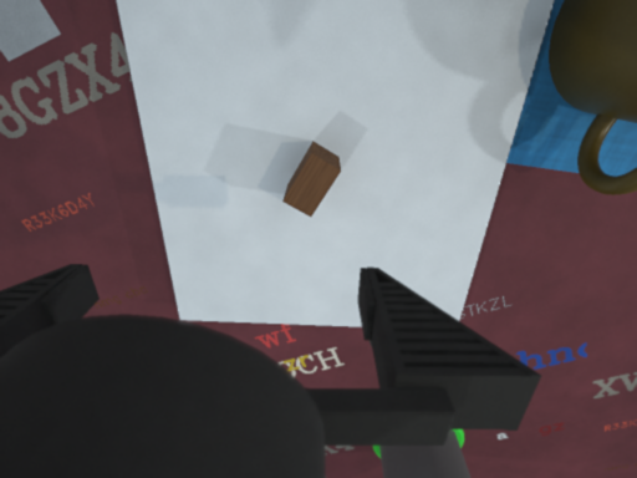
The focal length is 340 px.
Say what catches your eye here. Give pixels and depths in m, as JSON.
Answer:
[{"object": "box", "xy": [344, 92], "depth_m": 0.188}, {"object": "block", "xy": [312, 179], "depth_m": 0.182}]

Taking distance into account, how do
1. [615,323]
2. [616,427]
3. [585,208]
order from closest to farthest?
[585,208], [615,323], [616,427]

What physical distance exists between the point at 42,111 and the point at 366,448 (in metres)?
0.416

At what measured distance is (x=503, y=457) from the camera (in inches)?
14.93

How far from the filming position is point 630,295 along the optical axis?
274mm

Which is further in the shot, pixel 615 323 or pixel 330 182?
pixel 615 323

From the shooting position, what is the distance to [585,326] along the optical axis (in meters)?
0.290

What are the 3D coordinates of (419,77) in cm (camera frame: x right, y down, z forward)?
(5.5, -8.7, 18.4)

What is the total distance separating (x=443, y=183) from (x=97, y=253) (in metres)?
0.257

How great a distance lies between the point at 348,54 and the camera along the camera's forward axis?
17.9 cm

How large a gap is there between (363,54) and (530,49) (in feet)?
0.282

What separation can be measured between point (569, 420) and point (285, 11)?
43.9 cm

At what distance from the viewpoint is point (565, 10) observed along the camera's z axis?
18.1 centimetres

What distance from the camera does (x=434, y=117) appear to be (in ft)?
0.635

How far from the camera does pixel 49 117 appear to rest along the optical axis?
0.711 ft

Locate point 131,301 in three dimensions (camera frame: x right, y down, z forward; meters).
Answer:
(-0.156, 0.052, 0.285)

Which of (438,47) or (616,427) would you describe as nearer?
(438,47)

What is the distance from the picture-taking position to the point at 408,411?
6.5cm
